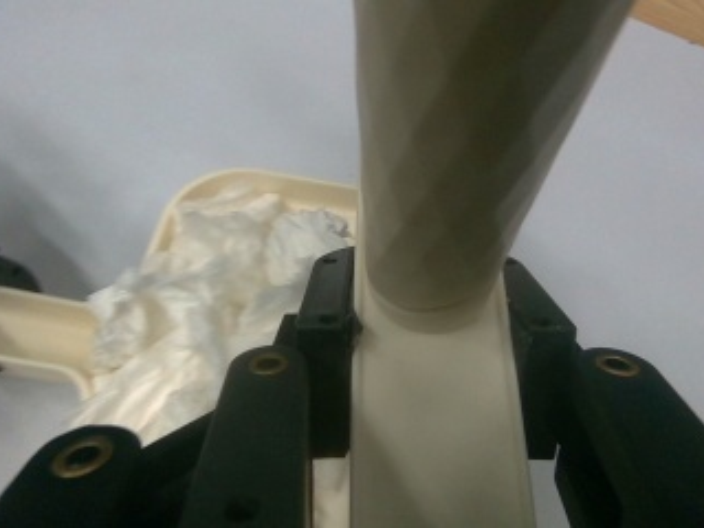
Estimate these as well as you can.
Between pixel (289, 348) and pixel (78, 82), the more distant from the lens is pixel (78, 82).
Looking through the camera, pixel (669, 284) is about 206 mm away.
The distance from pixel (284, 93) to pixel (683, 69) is 234 mm.
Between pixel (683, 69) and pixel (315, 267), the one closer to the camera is pixel (315, 267).
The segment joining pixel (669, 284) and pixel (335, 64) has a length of 210 mm.
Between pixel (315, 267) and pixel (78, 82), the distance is 252 mm.
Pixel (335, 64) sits 280 mm from the camera.
